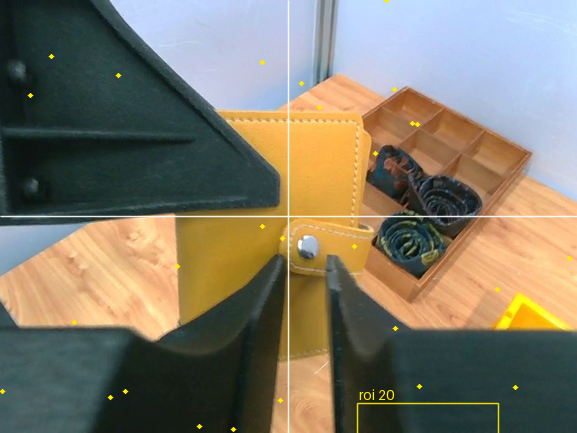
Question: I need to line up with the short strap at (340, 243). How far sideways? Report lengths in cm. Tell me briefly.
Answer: Estimate: 1.3 cm to the right.

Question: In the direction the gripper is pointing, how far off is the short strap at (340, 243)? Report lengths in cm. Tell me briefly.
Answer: Looks like 0.6 cm.

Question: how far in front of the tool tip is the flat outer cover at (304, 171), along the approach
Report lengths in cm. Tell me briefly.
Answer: 2.3 cm in the pointing direction.

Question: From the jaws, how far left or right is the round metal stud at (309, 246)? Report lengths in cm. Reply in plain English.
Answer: 0.1 cm to the right to line up with the round metal stud at (309, 246).

